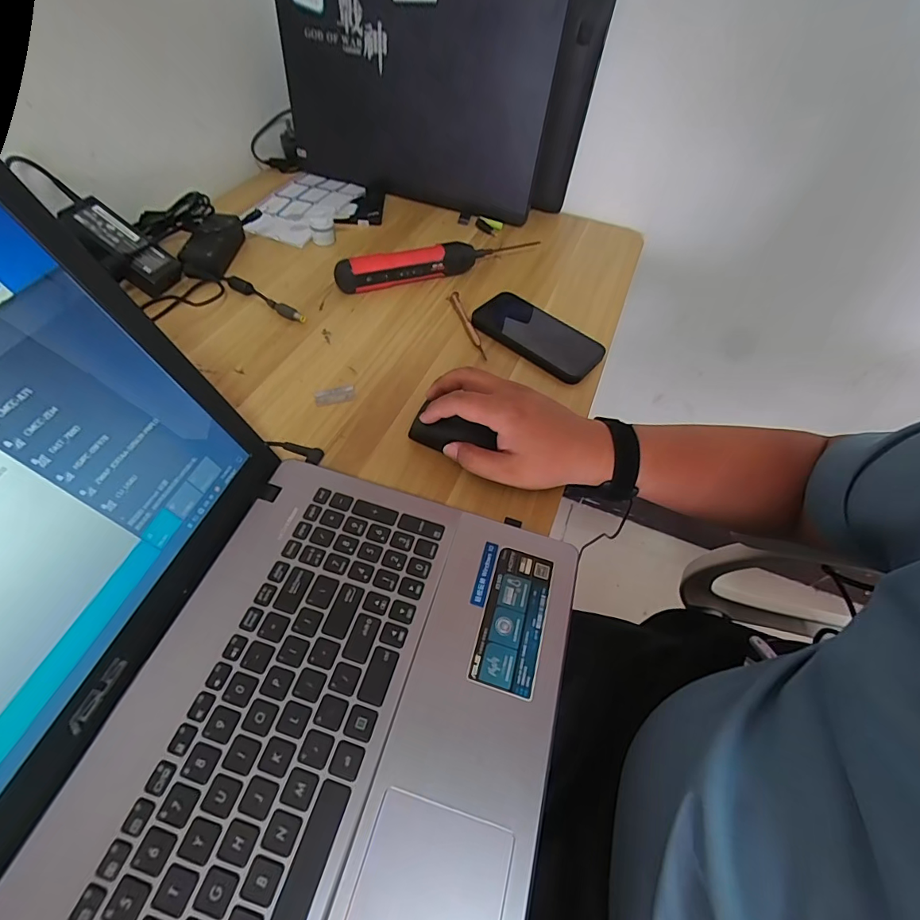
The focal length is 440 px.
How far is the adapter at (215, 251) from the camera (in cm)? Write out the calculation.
Opposite edges: (229, 214), (191, 278)
Actual span parallel to the image plane ≈ 9.2 cm
Apparent span = √((229 − 191)² + (278 − 214)²) = 74 px
Distance = focal length × actual span ÷ apparent span = 440 × 9.2 ÷ 74 = 54.7 cm
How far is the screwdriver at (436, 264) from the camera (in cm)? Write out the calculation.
Opposite edges: (333, 277), (537, 245)
Actual span parallel to the image plane ≈ 25.9 cm
Apparent span = √((537 − 333)² + (277 − 245)²) = 206 px
Distance = focal length × actual span ÷ apparent span = 440 × 25.9 ÷ 206 = 55.3 cm
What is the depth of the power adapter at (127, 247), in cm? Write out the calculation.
Opposite edges: (65, 207), (172, 287)
Actual span parallel to the image plane ≈ 14.5 cm
Apparent span = √((172 − 65)² + (287 − 207)²) = 134 px
Distance = focal length × actual span ÷ apparent span = 440 × 14.5 ÷ 134 = 47.6 cm
